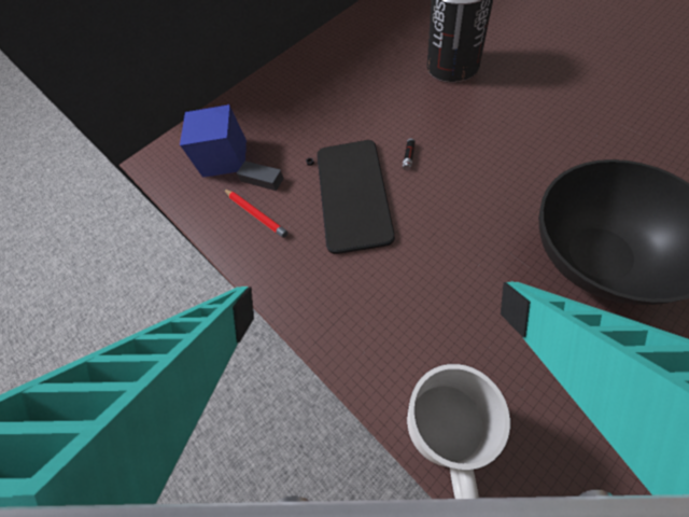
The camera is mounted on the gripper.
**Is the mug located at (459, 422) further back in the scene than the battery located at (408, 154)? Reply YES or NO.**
NO

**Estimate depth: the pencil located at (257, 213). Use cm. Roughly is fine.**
44 cm

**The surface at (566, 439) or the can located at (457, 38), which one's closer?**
the surface at (566, 439)

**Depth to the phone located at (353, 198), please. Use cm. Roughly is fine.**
43 cm

